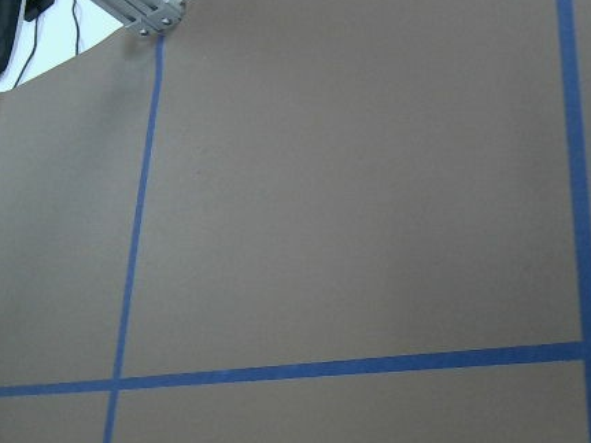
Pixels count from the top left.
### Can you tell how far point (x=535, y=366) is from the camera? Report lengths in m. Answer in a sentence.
In this image, the depth of point (x=535, y=366) is roughly 0.346 m.

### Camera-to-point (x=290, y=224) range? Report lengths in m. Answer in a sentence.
From the viewpoint of this photo, point (x=290, y=224) is 0.482 m away.

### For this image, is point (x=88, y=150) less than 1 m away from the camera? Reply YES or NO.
YES

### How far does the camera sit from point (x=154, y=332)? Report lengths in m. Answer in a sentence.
Point (x=154, y=332) has a depth from the camera of 0.525 m.

